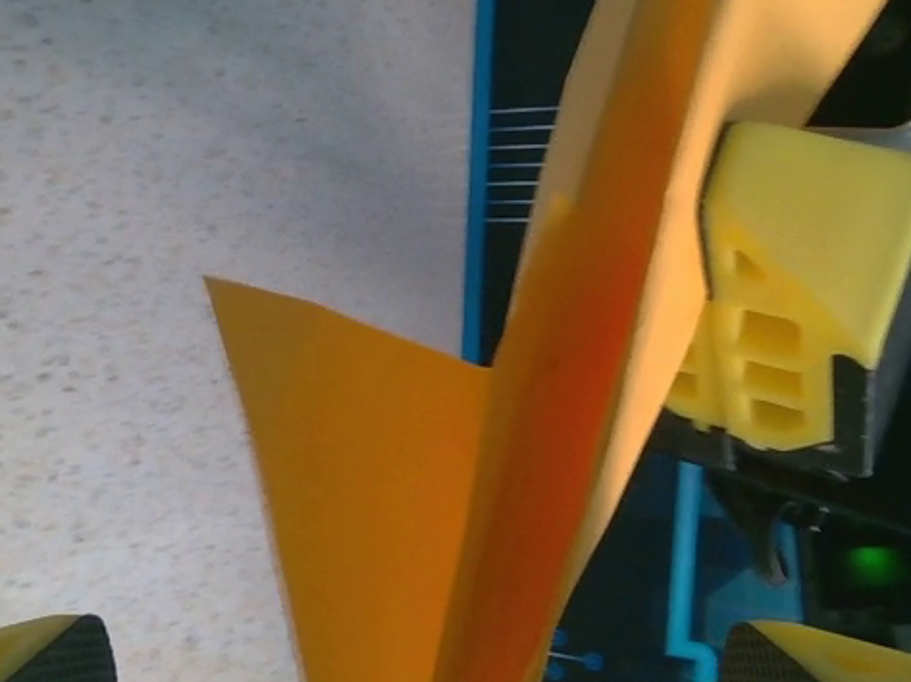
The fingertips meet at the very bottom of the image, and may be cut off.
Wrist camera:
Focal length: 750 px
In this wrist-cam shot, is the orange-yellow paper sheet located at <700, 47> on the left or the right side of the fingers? right
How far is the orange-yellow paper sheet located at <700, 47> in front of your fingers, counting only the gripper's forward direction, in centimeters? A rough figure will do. 3
